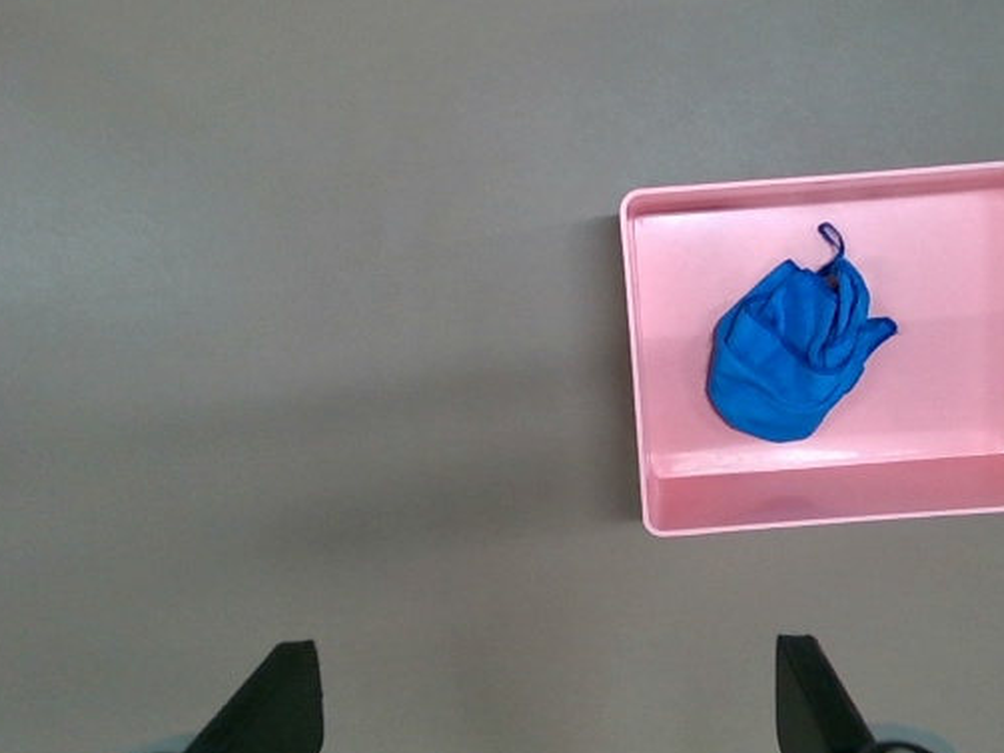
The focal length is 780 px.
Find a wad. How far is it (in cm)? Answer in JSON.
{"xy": [791, 354], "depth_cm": 60.0}
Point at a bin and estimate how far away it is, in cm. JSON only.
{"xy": [637, 368], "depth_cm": 54.8}
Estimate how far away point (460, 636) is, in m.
0.673
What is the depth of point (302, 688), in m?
0.142
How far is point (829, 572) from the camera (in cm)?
65.6
